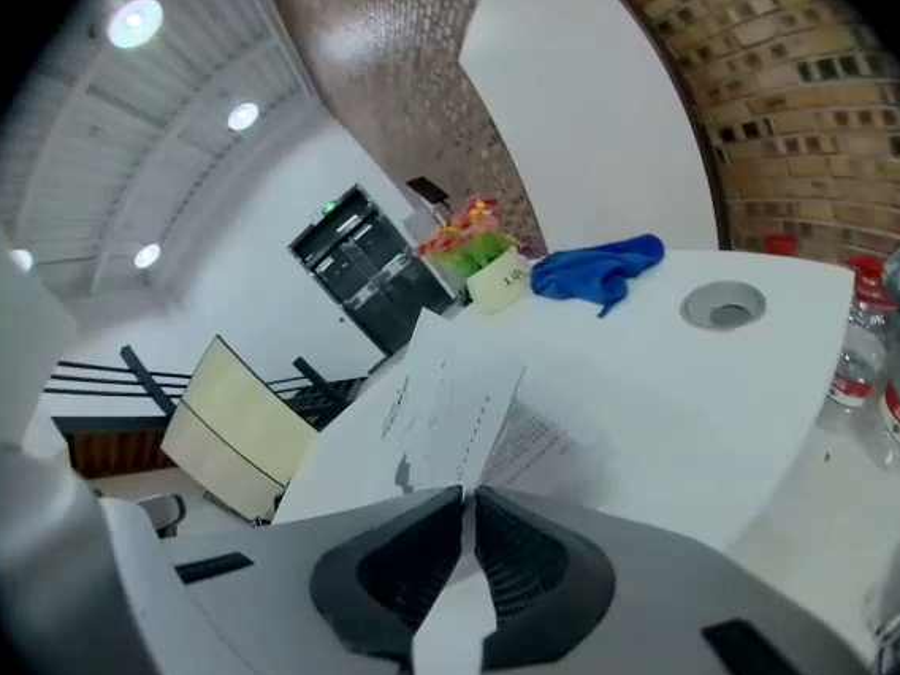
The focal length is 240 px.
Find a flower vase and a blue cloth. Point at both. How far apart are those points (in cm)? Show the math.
Flower vase: at (498, 284), depth ≈ 38.7 cm
Blue cloth: at (593, 273), depth ≈ 23.2 cm
Difference across the image ≈ 9.5 cm
Depth difference = 38.7 - 23.2 = 15.5 cm
Distance = √(difference across the image² + depth difference²) = √(9.5² + 15.5²) = 18.2 cm
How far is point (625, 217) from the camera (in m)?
0.635
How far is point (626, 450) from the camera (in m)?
0.116
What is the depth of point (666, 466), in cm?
9.6
